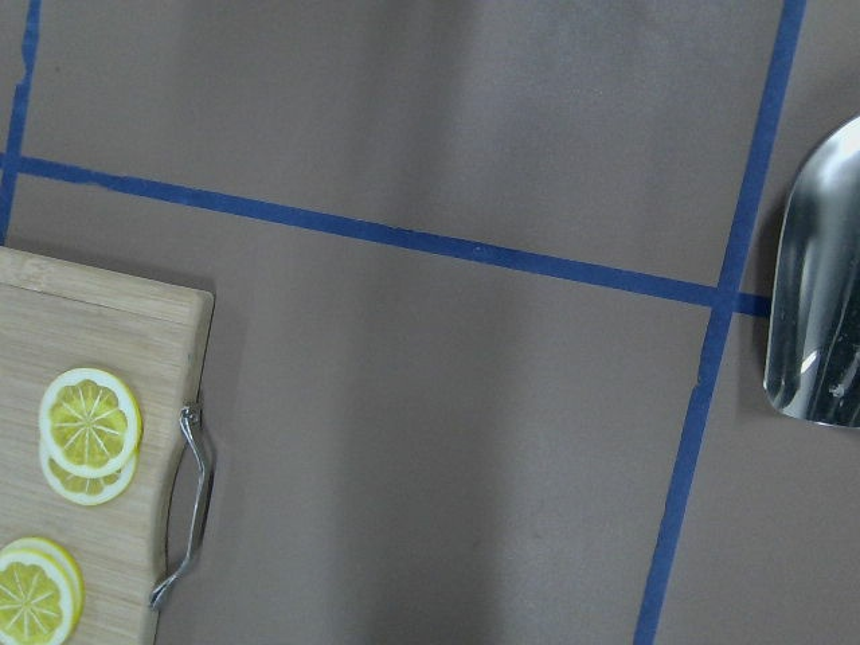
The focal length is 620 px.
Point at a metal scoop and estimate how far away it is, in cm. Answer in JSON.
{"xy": [813, 343], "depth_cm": 28.1}
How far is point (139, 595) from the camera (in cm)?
34.1
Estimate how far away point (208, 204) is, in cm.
34.1
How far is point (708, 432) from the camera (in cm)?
30.7
